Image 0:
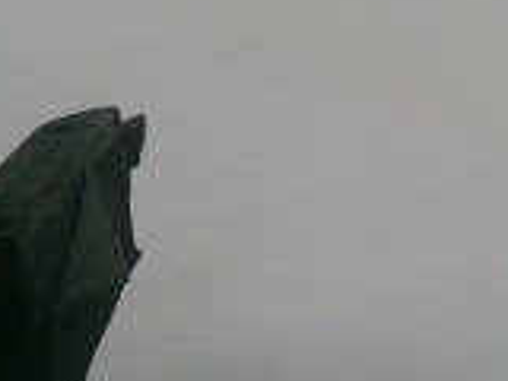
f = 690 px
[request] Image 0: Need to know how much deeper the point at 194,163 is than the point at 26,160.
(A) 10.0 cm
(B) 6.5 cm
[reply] A
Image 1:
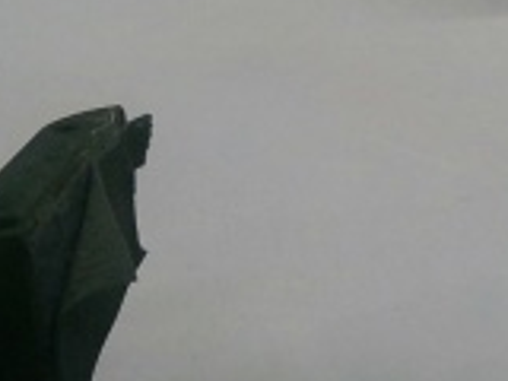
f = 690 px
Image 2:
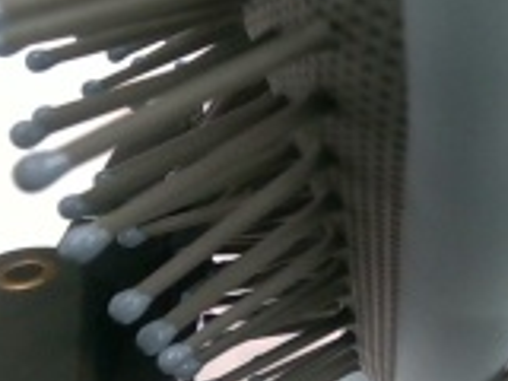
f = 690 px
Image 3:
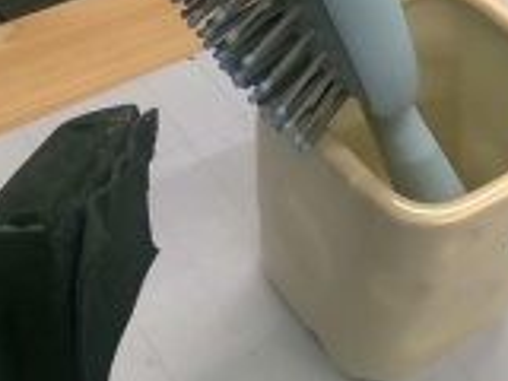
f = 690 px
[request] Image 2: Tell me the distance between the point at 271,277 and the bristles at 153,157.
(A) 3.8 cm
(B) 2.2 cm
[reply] B
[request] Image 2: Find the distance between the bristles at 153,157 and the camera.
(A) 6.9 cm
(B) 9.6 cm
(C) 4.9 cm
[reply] A
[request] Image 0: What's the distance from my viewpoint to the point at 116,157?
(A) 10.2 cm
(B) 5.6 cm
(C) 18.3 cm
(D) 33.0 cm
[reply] A
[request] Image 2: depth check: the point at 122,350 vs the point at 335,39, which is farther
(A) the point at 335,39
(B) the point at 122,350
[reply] B
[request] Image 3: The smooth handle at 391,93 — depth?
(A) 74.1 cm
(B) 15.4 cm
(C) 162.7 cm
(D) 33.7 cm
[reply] B
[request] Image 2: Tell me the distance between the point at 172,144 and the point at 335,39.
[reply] 2.0 cm
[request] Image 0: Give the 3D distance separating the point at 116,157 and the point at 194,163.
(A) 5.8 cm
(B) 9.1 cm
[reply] B
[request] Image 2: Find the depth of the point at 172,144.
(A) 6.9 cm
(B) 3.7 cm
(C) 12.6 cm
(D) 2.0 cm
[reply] A
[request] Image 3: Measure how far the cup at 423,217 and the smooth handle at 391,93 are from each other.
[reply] 3.0 cm
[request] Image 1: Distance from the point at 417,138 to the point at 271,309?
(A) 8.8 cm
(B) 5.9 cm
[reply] A
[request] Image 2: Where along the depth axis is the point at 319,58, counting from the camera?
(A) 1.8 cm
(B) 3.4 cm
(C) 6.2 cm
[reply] C
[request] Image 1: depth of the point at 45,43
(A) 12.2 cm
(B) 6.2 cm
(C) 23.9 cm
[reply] C
